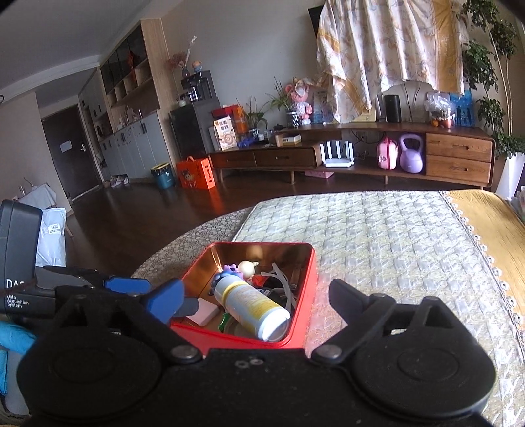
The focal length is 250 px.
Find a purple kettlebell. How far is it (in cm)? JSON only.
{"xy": [410, 160], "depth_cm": 136.5}
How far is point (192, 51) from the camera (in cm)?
220.9
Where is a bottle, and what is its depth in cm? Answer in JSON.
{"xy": [261, 316], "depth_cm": 24.3}
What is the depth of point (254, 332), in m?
0.24
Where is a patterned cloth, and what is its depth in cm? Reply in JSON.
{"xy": [372, 45], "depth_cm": 123.5}
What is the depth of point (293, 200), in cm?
61.5
